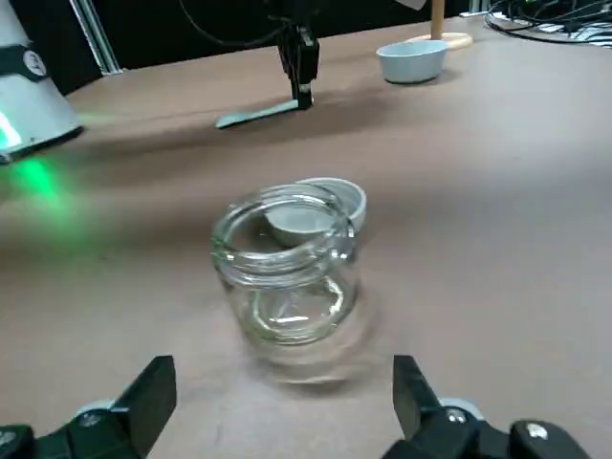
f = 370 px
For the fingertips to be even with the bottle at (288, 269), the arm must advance 55 mm.
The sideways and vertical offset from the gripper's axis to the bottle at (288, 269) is 2 mm to the left and 27 mm up.
